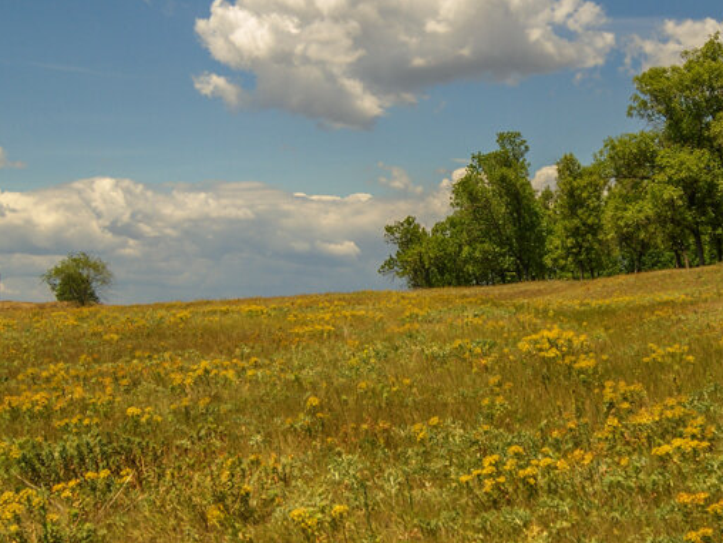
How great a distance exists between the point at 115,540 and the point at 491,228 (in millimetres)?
64373

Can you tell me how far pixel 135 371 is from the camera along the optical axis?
15659mm

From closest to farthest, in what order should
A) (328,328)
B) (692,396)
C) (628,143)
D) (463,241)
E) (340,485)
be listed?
1. (340,485)
2. (692,396)
3. (328,328)
4. (628,143)
5. (463,241)

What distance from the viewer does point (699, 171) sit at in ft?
146

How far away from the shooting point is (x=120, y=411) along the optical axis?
1207 centimetres

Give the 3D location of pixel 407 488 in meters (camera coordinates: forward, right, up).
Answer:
(7.50, 0.54, -2.26)

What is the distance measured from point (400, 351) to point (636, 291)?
68.3ft

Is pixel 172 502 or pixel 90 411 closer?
pixel 172 502

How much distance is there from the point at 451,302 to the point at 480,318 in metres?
9.41

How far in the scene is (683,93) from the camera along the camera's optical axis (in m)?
48.1

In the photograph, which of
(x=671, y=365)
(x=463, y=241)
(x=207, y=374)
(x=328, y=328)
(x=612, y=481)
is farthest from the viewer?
(x=463, y=241)

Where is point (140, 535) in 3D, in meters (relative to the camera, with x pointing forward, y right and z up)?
(6.99, -2.00, -2.45)

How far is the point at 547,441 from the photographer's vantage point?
27.6ft

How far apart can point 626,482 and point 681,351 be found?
7343 millimetres

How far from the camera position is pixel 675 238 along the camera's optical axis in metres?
52.2

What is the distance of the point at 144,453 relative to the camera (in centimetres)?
962

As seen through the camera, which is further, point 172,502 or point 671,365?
point 671,365

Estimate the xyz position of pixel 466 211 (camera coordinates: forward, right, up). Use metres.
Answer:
(69.86, 10.86, 5.99)

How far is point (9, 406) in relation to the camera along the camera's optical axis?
1263 centimetres

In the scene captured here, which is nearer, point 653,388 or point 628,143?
point 653,388

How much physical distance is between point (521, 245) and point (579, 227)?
6084 millimetres

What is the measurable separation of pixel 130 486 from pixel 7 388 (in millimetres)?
7577

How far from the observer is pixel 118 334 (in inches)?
953
